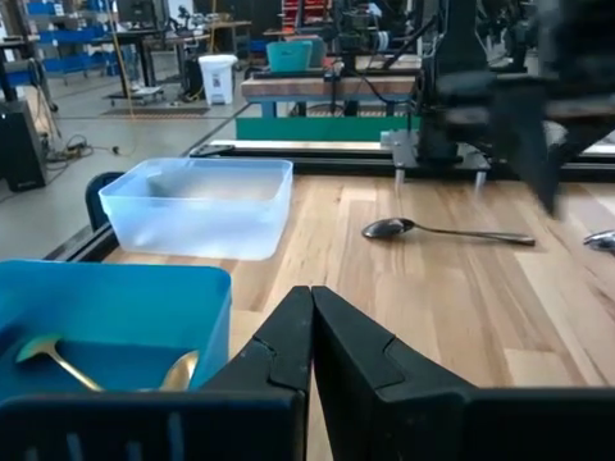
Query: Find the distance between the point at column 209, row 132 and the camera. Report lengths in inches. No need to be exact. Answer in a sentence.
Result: Along the camera's viewing axis, the point at column 209, row 132 is 158 in out.
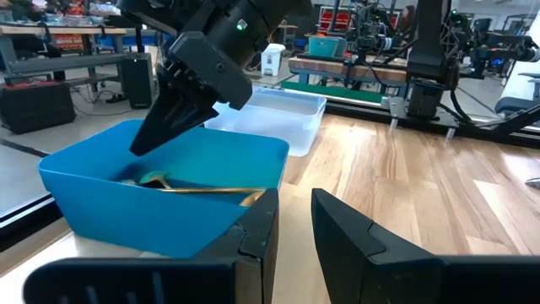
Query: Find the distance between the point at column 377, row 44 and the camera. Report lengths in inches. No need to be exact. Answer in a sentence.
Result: Along the camera's viewing axis, the point at column 377, row 44 is 55 in out.
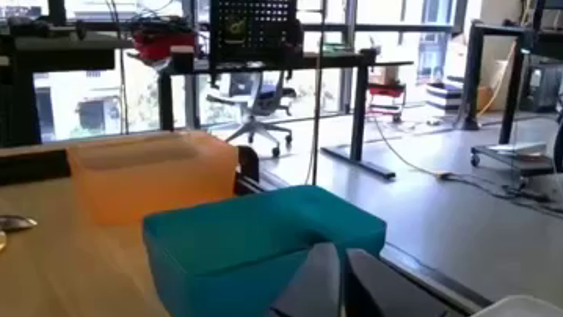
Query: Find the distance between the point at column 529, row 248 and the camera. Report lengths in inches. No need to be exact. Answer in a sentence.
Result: Along the camera's viewing axis, the point at column 529, row 248 is 95 in out.
